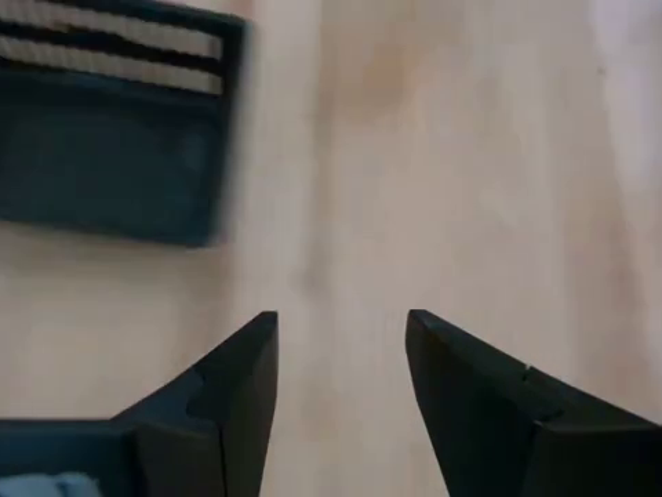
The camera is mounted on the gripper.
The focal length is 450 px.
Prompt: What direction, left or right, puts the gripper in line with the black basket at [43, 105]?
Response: left

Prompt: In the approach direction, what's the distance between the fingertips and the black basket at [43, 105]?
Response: 15.3 centimetres

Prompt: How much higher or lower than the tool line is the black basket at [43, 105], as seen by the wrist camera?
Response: 4.5 centimetres up

